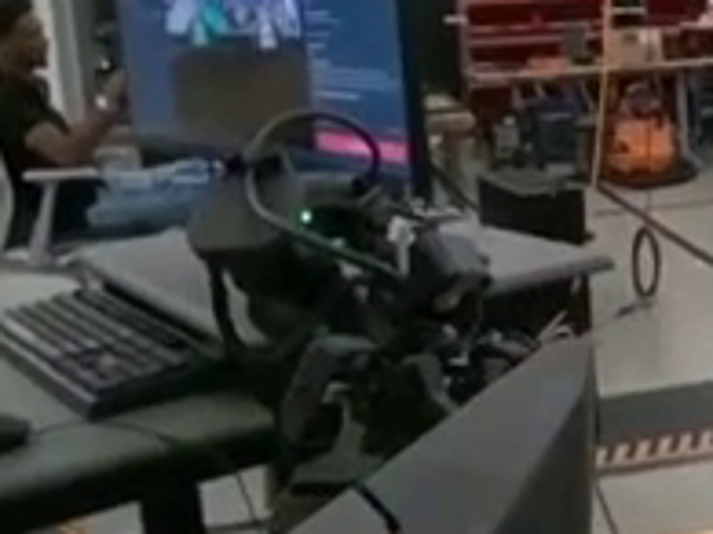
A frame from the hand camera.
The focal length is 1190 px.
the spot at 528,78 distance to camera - 582 centimetres
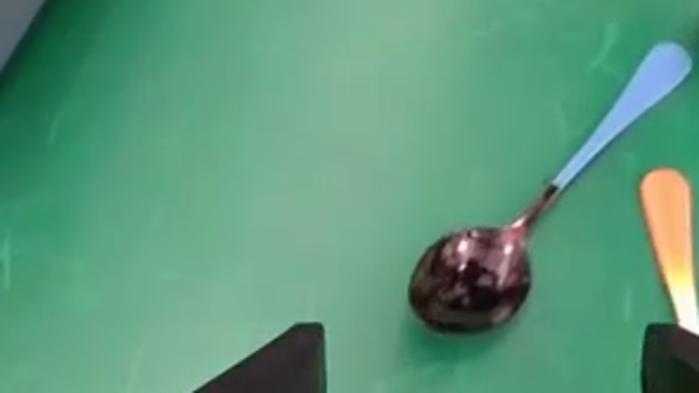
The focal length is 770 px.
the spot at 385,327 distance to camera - 29 centimetres
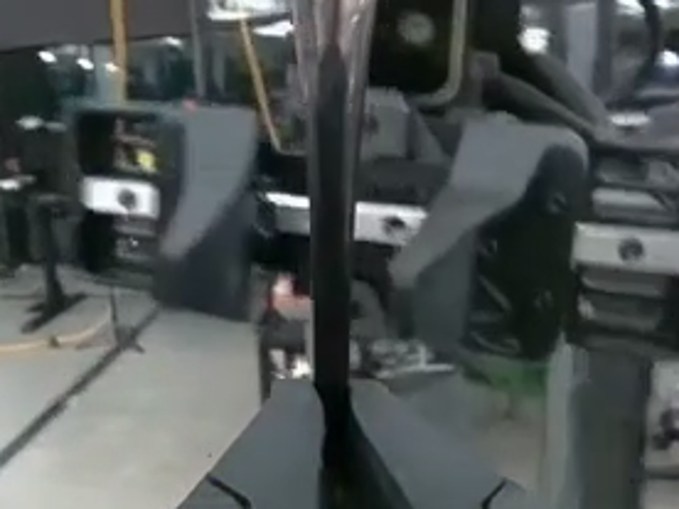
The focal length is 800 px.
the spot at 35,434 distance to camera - 291 centimetres
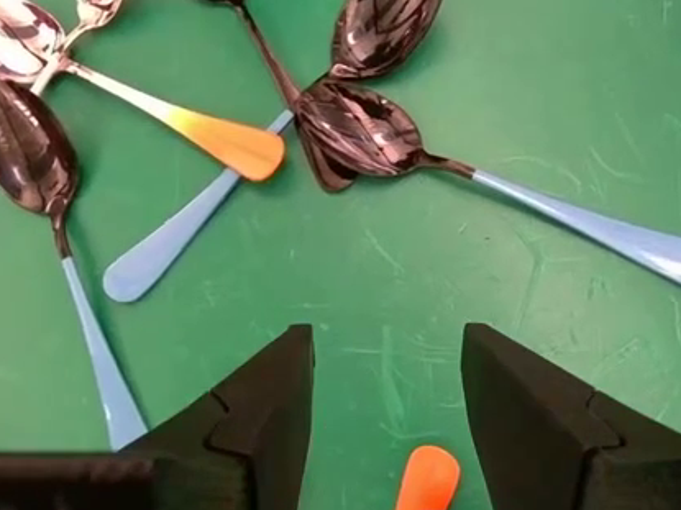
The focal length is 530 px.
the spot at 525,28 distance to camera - 23 centimetres
